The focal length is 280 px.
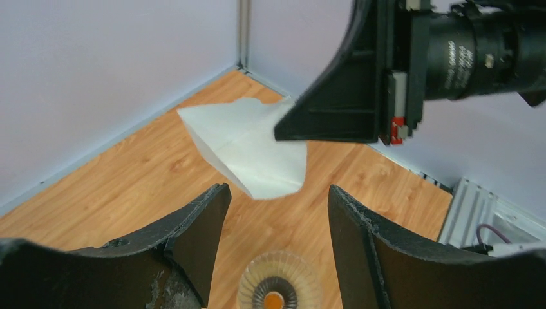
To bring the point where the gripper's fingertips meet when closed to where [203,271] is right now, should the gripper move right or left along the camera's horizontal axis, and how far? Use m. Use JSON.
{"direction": "left", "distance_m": 0.027}

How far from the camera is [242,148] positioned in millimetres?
216

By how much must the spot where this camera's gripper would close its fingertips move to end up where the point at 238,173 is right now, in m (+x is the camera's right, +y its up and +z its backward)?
(-0.029, 0.005, -0.063)

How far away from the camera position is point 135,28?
0.57 m

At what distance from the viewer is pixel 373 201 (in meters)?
0.64

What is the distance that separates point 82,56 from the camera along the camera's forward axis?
51.6 centimetres

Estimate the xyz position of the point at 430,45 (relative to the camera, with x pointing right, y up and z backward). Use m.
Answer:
(0.096, 0.070, -0.173)

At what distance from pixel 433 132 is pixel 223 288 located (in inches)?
23.56

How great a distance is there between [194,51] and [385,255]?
776 millimetres

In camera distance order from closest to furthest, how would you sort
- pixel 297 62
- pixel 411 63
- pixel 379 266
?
pixel 379 266 → pixel 411 63 → pixel 297 62

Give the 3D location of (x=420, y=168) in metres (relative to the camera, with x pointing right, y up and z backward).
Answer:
(0.380, -0.032, -0.742)

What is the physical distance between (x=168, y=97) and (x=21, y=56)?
323 mm

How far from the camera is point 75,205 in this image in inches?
21.60

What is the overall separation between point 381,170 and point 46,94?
2.375 ft

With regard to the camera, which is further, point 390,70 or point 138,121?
point 138,121

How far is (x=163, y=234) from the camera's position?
8.1 cm

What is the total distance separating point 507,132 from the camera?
0.59 meters

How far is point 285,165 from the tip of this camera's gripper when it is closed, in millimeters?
84

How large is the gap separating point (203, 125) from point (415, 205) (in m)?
0.59

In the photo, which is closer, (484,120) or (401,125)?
(401,125)

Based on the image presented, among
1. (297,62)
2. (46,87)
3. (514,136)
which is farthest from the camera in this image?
(297,62)

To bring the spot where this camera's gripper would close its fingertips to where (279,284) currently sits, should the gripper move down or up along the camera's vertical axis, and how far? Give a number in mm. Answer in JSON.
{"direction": "down", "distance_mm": 154}

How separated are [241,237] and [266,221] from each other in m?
0.06

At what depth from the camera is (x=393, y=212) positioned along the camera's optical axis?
628 millimetres

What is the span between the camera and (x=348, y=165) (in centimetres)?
69.6

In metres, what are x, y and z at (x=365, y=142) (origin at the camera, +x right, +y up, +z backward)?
(0.065, 0.011, -0.209)

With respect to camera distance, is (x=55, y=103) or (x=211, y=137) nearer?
(x=211, y=137)
